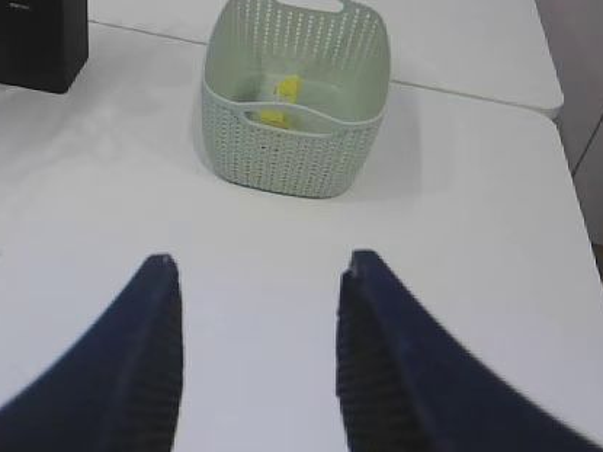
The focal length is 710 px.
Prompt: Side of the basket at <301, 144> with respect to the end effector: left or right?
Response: right

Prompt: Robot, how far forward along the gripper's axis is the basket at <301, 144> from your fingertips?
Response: roughly 0.394 metres

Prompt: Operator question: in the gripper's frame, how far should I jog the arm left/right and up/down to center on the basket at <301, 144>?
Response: right: 0.041 metres / down: 0.170 metres

